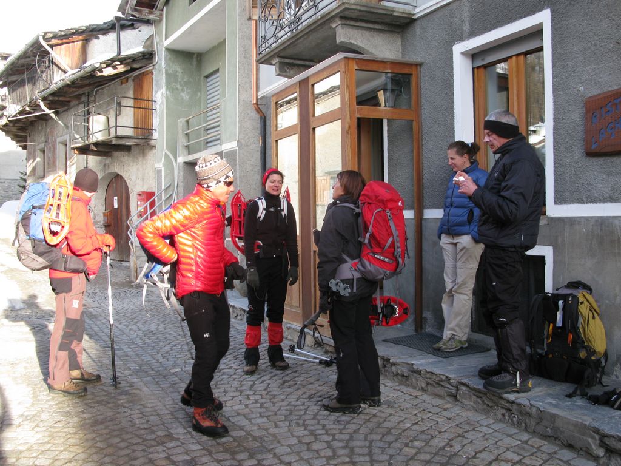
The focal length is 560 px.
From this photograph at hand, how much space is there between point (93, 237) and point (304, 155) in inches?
112

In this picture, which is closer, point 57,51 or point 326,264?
point 326,264

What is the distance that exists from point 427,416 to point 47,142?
75.5 ft

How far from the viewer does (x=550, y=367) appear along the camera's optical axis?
4.29 meters

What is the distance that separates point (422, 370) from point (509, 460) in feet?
4.60

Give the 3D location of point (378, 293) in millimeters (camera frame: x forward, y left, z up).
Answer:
(5191, -624, -556)

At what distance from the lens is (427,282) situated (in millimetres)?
6340

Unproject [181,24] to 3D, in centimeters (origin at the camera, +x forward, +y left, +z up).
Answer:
(1326, 305, 491)

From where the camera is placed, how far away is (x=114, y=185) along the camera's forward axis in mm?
18422

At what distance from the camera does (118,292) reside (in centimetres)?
1157

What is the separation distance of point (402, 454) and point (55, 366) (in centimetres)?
308

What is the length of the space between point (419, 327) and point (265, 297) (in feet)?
6.24

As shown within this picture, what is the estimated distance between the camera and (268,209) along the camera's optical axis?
5617 millimetres

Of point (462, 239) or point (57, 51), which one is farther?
point (57, 51)

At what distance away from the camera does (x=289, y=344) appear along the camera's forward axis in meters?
6.73

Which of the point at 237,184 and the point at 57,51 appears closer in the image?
the point at 237,184

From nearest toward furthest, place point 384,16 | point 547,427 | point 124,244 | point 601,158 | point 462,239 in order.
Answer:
point 547,427, point 601,158, point 462,239, point 384,16, point 124,244

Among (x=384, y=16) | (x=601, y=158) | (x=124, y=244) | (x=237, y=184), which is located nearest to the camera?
(x=601, y=158)

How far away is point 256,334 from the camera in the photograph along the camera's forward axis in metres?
5.60

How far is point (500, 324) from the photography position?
159 inches

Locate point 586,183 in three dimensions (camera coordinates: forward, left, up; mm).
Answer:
(4609, -2257, 405)

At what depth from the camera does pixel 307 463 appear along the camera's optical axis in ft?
11.6

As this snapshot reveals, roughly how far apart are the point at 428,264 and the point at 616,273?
2218mm
